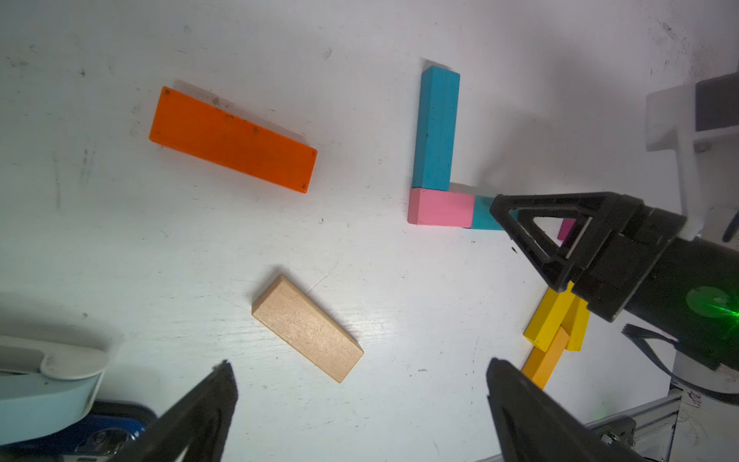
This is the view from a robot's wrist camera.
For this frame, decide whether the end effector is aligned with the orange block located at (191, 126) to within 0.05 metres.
No.
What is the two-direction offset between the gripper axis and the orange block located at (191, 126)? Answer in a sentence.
Shift 0.100 metres to the left and 0.070 metres up.
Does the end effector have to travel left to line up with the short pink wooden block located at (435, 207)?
No.
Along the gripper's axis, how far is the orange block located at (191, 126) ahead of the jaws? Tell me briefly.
Approximately 0.094 metres.
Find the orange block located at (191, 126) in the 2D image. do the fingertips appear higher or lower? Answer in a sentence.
The fingertips are lower in the 2D image.
